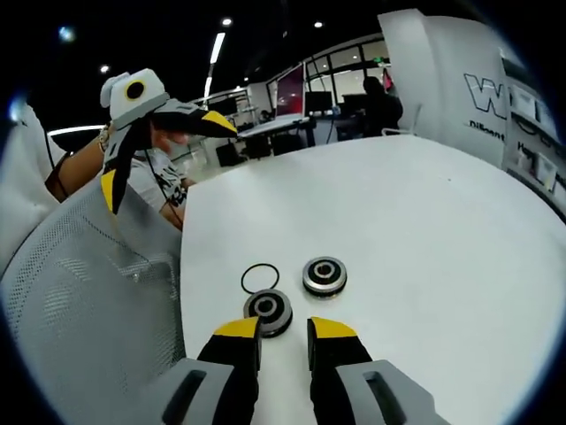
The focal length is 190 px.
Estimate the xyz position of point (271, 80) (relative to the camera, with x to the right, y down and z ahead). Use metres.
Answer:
(-0.347, -3.465, 3.521)

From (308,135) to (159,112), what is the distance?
685mm

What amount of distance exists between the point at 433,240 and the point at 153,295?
360mm

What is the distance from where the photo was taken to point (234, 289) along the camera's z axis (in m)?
0.19

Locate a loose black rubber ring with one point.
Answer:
(260, 277)

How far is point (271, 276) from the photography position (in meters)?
0.20

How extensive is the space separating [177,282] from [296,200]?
0.765 feet

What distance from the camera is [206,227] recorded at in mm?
301

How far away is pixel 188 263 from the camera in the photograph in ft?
0.77

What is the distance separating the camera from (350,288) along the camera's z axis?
0.545 ft

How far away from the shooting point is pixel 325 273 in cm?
16.6

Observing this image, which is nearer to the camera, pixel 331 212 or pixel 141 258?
pixel 141 258

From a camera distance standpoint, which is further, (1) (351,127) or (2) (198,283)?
(1) (351,127)

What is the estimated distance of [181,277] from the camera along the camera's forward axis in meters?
0.21

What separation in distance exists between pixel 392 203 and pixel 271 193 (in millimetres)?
224

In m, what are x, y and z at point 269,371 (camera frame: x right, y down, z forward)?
(-0.013, 0.116, 0.114)

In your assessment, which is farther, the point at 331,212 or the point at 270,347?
the point at 331,212

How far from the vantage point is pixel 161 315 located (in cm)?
16.2
